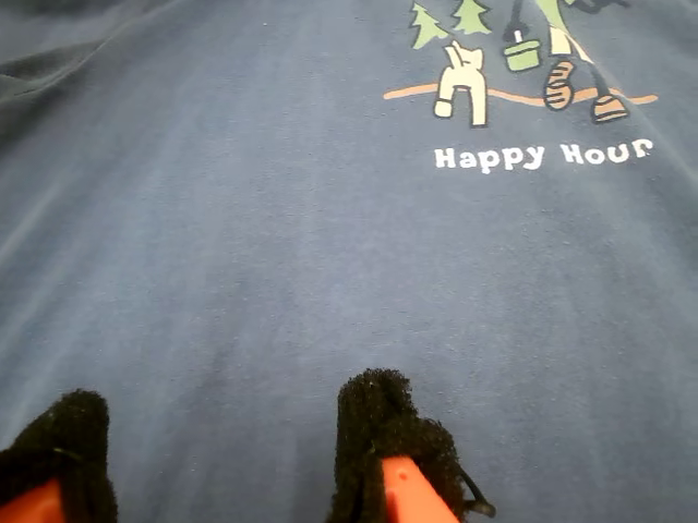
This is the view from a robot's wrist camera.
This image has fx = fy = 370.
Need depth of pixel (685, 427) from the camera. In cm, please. From the viewpoint of this photo, pixel (685, 427) is 9.8 cm away.
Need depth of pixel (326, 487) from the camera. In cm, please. From the viewpoint of this photo, pixel (326, 487) is 10.3 cm away.
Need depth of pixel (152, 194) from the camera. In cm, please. From the viewpoint of this photo, pixel (152, 194) is 15.1 cm away.
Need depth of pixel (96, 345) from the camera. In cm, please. From the viewpoint of this photo, pixel (96, 345) is 12.7 cm away.
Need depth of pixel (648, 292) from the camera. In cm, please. From the viewpoint of this photo, pixel (648, 292) is 11.3 cm away.
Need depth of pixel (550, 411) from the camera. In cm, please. From the viewpoint of this photo, pixel (550, 411) is 10.4 cm away.
